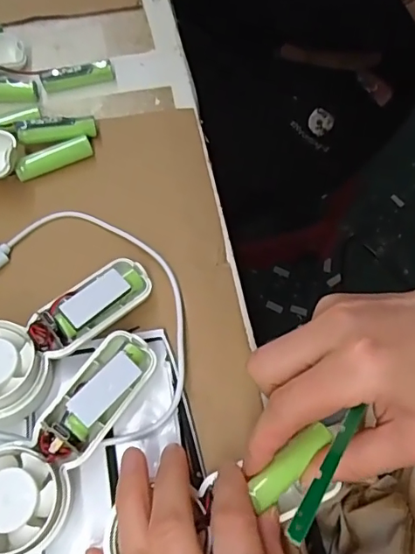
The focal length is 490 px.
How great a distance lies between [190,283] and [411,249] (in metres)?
0.929

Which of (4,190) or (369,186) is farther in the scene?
(369,186)

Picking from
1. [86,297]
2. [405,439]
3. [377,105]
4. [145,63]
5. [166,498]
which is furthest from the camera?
[377,105]

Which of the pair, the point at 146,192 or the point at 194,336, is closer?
the point at 194,336

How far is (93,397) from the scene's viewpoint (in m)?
0.234

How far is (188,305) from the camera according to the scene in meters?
0.287

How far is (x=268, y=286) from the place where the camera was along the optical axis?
41.89 inches

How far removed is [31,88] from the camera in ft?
1.105

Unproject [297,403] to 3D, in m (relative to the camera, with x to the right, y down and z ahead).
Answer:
(0.038, 0.053, 0.211)

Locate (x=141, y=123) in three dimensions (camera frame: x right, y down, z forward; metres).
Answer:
(-0.046, -0.108, 0.339)

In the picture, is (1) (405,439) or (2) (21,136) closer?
(1) (405,439)

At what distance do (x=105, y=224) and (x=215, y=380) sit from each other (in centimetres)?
11.6

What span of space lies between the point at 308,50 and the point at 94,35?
0.667 feet

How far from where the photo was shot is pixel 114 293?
10.27 inches

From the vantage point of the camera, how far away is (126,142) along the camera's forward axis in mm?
335

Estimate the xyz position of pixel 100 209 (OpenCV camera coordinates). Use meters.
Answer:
(-0.068, -0.043, 0.308)

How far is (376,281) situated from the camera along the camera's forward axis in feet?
3.540

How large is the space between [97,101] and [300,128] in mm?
264

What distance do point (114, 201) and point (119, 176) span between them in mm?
21

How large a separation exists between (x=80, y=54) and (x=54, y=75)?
0.142 ft

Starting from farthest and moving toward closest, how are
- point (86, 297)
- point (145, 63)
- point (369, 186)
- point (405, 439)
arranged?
1. point (369, 186)
2. point (145, 63)
3. point (86, 297)
4. point (405, 439)

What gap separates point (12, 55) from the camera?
35.1 cm

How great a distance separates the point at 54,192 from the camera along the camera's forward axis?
1.017 ft
